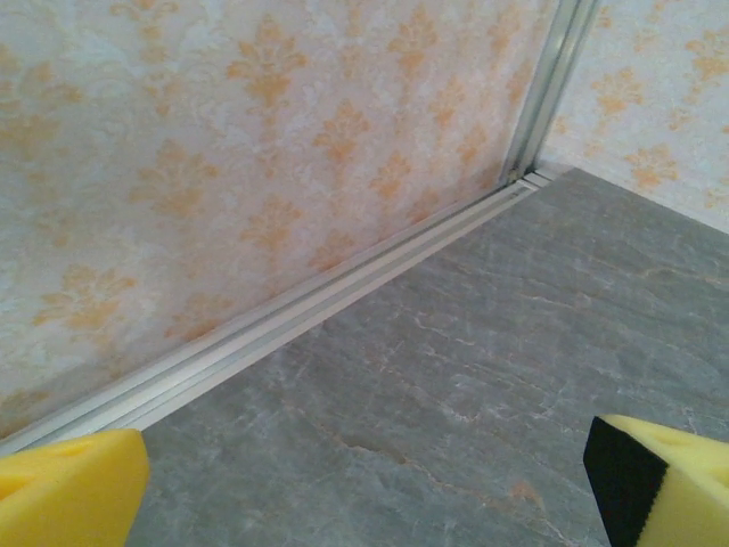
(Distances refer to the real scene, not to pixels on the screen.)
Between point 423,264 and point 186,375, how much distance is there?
21.2 centimetres

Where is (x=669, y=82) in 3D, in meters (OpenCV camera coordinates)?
(0.334, -0.206, 0.477)

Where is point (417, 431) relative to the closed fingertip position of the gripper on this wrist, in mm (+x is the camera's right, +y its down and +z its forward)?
(35, 61, 180)

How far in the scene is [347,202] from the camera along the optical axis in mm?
418

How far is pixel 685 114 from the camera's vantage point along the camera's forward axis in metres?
0.478

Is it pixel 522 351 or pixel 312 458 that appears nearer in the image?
pixel 312 458

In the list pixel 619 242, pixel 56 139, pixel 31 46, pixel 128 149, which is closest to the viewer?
pixel 31 46

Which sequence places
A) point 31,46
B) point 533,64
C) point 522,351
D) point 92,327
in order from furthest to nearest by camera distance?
point 533,64 > point 522,351 > point 92,327 > point 31,46

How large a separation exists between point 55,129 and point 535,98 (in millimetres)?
518

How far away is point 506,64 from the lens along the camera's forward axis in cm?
48.3

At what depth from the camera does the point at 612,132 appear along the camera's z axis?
0.536m

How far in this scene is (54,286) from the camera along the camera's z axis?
26.2 cm

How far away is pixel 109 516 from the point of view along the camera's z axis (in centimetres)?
8.3

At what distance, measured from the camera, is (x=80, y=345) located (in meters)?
0.296

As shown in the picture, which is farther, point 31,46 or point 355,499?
point 355,499

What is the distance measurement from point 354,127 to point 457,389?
0.727 ft

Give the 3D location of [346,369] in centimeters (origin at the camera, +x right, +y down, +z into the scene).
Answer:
(-0.8, 6.4, 30.3)

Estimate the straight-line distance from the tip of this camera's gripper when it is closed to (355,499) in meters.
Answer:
0.169

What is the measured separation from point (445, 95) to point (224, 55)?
244 millimetres

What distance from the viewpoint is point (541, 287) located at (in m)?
0.389

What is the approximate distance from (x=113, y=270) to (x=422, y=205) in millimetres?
339

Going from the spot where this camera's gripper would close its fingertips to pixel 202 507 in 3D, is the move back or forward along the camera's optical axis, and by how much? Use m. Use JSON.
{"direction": "forward", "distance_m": 0.135}

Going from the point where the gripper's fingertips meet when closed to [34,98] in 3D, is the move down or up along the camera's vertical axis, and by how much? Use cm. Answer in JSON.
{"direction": "up", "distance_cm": 11.6}

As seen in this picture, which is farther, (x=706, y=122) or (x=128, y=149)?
(x=706, y=122)

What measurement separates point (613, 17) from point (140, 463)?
607mm

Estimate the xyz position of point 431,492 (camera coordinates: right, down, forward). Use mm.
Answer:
(40, 120, 246)

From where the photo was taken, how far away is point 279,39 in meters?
0.279
